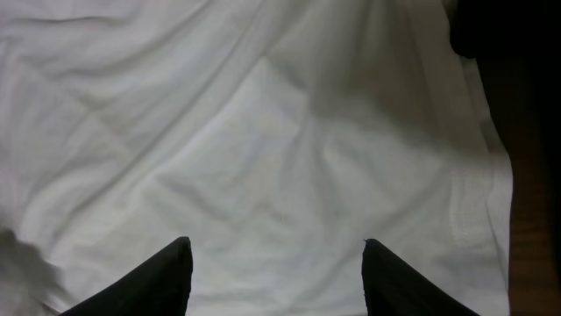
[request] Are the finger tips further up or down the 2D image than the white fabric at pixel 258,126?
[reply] In the 2D image, the finger tips appear further down.
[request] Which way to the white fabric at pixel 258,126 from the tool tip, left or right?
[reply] For the white fabric at pixel 258,126, it's left.
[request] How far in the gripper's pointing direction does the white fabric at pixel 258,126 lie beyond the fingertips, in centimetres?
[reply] 12.8 cm more.
